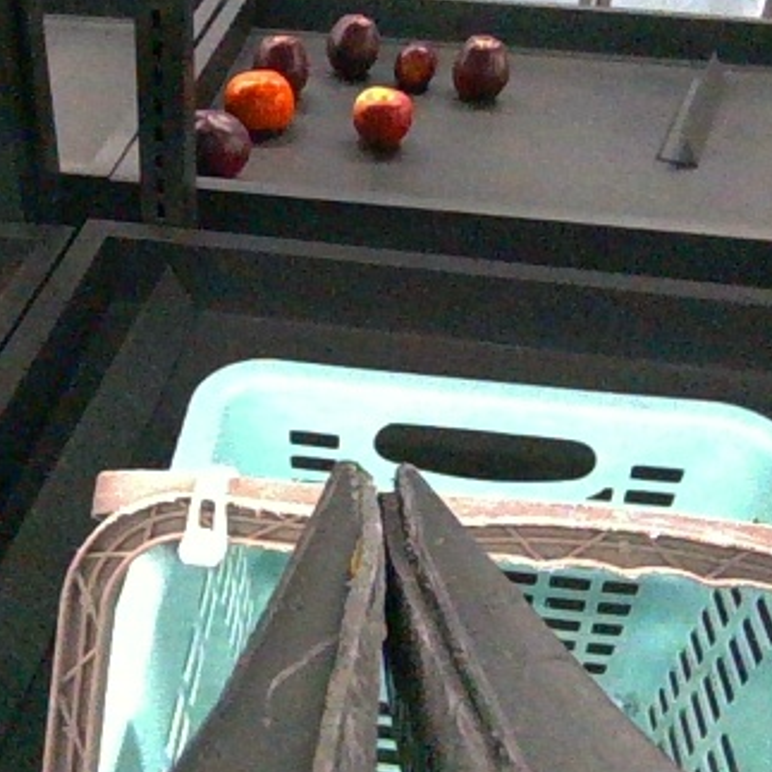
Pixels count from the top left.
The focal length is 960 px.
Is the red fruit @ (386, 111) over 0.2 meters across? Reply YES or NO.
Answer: NO
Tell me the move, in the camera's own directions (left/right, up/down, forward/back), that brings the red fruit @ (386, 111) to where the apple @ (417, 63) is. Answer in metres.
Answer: 0.062 meters right, then 0.099 meters up, then 0.173 meters forward
